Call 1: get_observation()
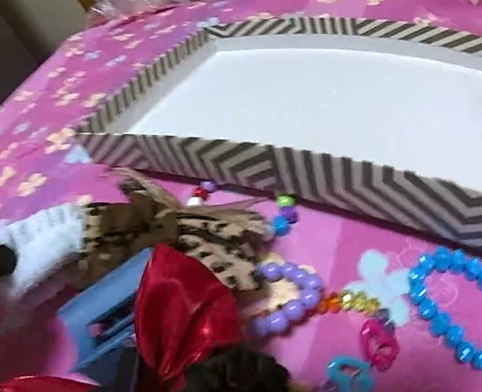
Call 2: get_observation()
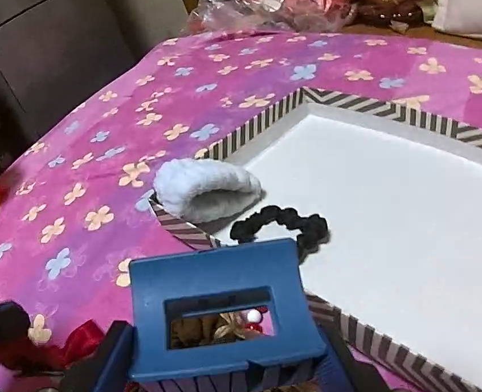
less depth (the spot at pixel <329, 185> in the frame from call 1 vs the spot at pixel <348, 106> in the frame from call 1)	The spot at pixel <329, 185> in the frame from call 1.
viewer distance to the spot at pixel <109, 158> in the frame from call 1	274 mm.
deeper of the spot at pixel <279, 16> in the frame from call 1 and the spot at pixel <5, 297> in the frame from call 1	The spot at pixel <279, 16> in the frame from call 1.
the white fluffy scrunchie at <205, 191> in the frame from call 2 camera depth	260 mm.
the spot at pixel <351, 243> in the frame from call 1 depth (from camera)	185 mm.
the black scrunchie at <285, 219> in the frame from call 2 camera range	270 mm.
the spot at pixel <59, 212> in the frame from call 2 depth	411 mm.
